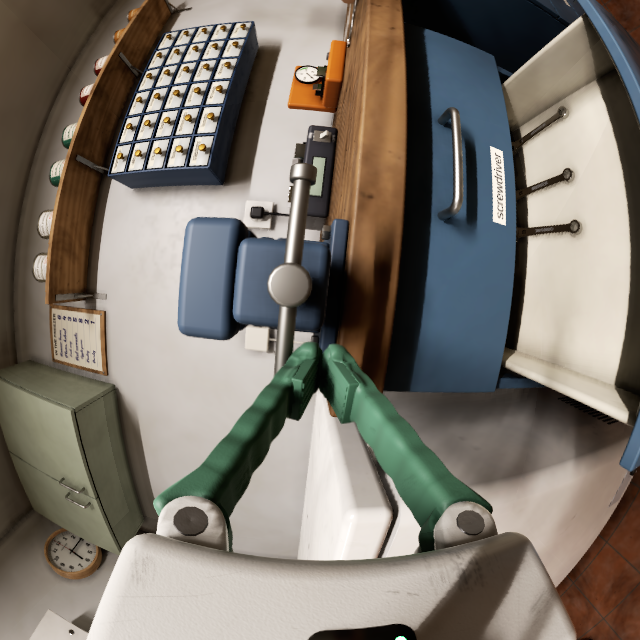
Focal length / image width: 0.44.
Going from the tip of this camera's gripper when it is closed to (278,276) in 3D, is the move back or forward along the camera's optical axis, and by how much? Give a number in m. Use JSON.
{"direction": "back", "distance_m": 0.031}

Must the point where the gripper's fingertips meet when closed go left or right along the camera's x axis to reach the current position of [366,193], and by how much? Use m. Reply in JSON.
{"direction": "right", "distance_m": 0.038}

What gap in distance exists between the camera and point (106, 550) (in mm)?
713

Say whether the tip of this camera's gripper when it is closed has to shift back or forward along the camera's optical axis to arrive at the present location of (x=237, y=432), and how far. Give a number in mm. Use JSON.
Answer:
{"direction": "back", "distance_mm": 80}

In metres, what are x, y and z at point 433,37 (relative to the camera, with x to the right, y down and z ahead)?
(0.157, -0.392, 0.227)

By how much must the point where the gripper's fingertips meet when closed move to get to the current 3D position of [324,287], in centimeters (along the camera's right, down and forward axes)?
(0.3, -5.0, 1.1)

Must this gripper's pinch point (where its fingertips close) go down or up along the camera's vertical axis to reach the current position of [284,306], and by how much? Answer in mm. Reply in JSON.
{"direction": "up", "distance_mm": 35}

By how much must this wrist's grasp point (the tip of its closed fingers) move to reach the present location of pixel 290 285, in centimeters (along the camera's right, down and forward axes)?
(-1.6, -4.6, -3.0)

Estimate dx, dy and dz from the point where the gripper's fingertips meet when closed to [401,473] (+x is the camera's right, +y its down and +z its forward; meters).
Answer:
(0.031, 0.030, -0.081)

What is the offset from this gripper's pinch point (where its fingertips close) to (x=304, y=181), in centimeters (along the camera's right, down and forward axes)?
(-0.9, -10.5, -3.0)

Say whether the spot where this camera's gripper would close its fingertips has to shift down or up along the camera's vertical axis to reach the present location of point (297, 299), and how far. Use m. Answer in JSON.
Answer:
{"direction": "up", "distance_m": 0.039}

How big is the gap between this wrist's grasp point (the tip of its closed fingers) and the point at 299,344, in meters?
0.685

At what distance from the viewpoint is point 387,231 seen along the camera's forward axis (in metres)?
0.218

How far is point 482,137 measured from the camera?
0.250 metres

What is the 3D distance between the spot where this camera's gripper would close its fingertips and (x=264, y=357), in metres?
0.706

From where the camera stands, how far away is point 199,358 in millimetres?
842

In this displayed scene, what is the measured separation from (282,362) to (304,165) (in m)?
0.111

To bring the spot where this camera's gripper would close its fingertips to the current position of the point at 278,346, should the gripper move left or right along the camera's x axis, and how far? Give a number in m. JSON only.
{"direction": "left", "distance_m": 0.023}
